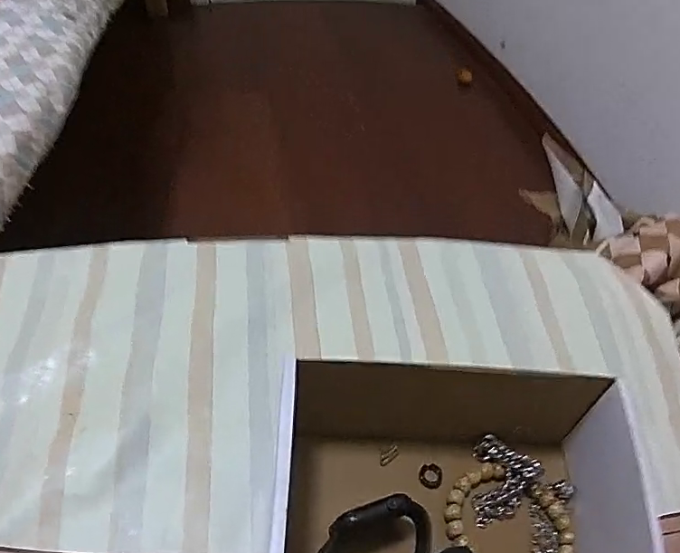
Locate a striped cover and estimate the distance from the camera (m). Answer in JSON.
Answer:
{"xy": [84, 390], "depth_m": 0.301}

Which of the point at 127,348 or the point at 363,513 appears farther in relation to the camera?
the point at 127,348

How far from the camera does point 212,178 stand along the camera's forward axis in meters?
1.208

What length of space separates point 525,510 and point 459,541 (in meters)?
0.048

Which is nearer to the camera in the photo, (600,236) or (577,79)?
(600,236)

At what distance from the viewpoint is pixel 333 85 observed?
1572mm

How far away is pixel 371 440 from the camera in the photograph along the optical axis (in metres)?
0.300

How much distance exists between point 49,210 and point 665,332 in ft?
3.777

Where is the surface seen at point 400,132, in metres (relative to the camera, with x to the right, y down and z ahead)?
(0.168, -0.375, 1.419)

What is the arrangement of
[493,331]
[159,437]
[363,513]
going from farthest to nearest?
1. [493,331]
2. [159,437]
3. [363,513]

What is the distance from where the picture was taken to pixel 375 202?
3.948 feet

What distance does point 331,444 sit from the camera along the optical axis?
295mm

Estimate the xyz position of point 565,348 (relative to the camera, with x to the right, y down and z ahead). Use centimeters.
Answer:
(16.2, 4.2, 37.0)

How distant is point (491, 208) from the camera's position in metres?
1.244

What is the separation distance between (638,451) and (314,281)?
23.4 centimetres

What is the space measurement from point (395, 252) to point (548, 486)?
0.644 ft

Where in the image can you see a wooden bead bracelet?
[508,530]

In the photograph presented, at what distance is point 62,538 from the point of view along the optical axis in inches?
9.32

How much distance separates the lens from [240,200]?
1160 millimetres

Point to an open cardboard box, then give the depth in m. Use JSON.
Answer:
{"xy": [635, 481], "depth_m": 0.234}
